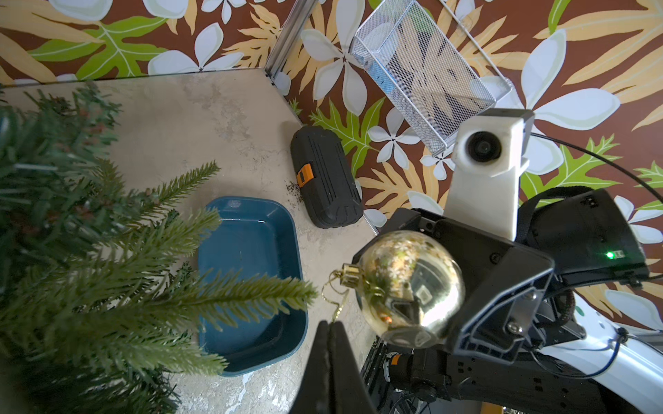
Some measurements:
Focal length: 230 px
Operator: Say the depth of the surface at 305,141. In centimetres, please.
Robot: That's 56.8 cm.
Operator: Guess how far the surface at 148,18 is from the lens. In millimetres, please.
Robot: Roughly 386 mm.
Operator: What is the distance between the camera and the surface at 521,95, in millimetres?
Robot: The depth is 442 mm.
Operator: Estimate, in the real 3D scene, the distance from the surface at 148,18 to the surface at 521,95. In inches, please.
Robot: Estimated: 26.8 in.
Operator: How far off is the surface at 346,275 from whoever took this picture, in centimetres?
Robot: It's about 12.6 cm away.
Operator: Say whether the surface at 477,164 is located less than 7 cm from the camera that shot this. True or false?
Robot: false
